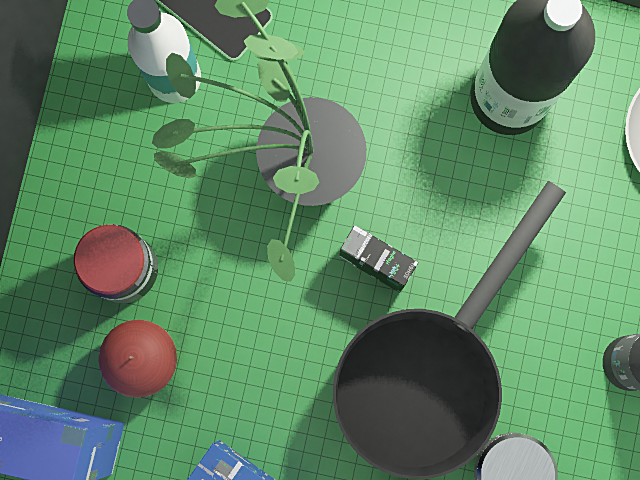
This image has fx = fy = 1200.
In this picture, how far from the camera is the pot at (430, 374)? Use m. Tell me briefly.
Close to 1.30 m.
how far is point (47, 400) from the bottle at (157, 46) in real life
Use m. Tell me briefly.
Just about 0.41 m.
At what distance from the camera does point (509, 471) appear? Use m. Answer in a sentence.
It's 1.26 m away.
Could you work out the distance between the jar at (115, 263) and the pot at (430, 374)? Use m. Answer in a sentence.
It comes to 0.36 m.
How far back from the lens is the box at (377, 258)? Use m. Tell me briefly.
1.24 m, roughly.
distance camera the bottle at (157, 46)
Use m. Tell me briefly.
About 1.17 m from the camera.
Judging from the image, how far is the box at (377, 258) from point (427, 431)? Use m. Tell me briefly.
Close to 0.20 m.
